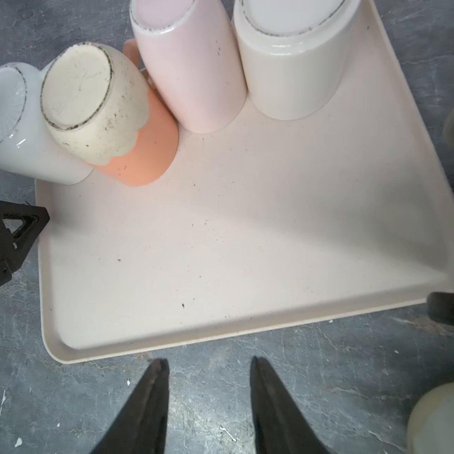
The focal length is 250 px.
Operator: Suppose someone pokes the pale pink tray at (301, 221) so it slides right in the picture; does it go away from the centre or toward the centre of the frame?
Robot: Away from the centre
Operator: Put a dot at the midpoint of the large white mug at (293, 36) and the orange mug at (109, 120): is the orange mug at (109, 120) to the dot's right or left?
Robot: Left
